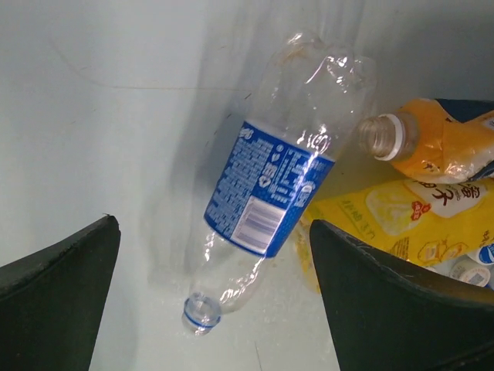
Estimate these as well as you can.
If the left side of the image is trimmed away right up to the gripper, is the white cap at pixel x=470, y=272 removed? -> no
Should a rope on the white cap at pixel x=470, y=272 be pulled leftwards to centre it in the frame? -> yes
